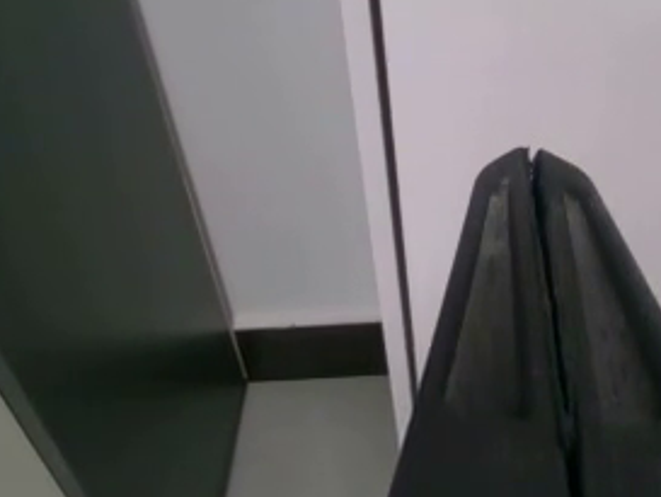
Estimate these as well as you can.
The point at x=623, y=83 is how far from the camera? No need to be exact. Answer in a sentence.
The z-distance from the camera to the point at x=623, y=83 is 25 centimetres.

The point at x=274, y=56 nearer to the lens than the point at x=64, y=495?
No.

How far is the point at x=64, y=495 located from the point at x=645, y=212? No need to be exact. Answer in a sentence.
The actual distance between the point at x=64, y=495 and the point at x=645, y=212 is close to 32 centimetres.

